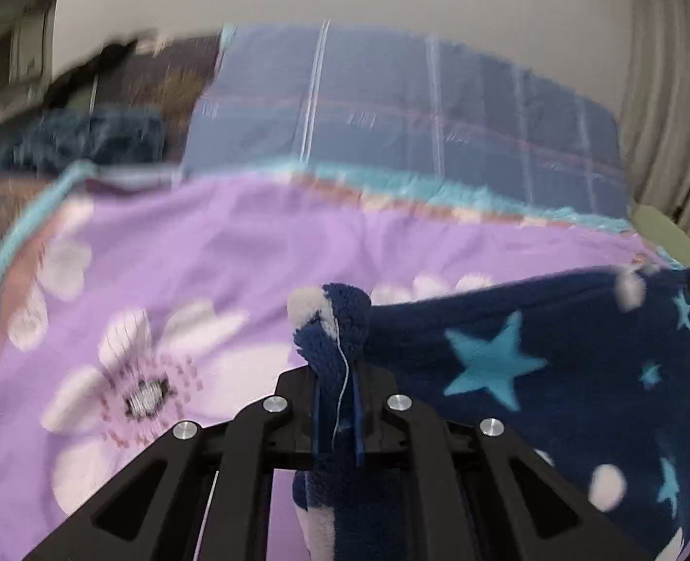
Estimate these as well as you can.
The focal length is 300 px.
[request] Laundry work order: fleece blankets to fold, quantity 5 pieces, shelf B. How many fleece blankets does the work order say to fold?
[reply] 5 pieces
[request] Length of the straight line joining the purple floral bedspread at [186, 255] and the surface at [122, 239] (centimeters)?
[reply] 9.8
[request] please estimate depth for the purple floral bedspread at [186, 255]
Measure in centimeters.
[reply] 32.3
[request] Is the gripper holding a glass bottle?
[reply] No, the gripper is not holding a bottle.
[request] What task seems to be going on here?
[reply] The gripper seems to be picking up or handling a piece of soft fabric, perhaps to fold or spread it.
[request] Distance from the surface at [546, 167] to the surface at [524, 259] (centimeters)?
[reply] 51.4
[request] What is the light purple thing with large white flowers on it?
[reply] It looks like a bedspread or blanket.
